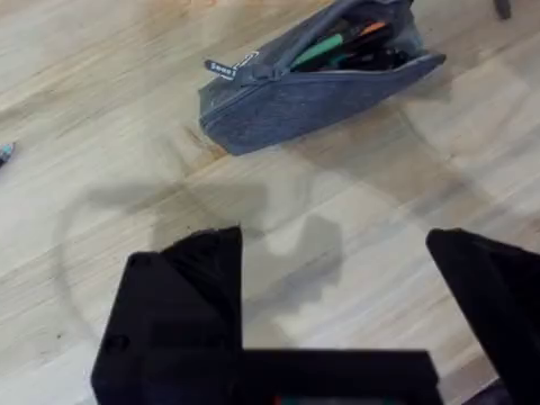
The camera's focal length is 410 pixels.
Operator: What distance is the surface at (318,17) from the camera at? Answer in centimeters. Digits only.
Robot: 34.4
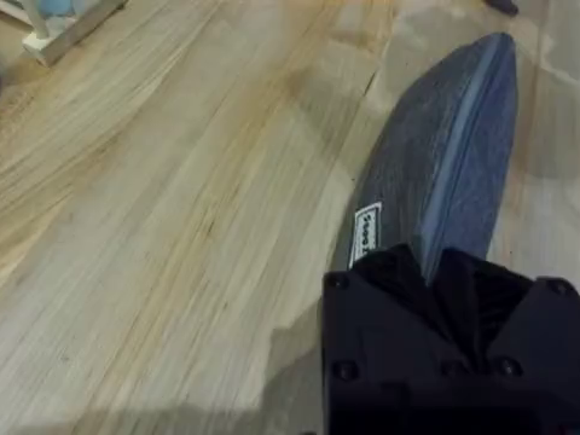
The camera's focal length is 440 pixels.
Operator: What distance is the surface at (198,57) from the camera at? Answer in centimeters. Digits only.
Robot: 33.5
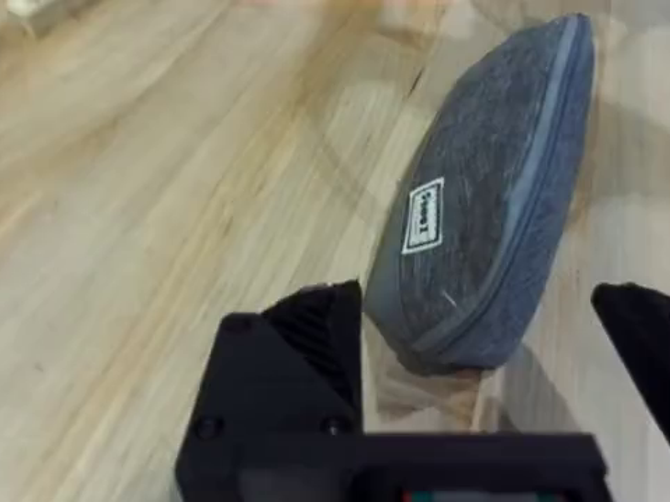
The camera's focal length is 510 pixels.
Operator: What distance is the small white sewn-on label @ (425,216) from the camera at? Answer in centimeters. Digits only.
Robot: 21.9
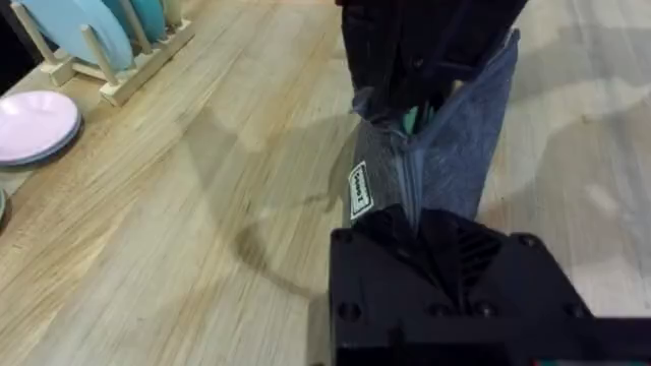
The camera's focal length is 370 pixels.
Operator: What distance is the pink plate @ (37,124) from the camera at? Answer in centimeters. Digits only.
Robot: 30.6
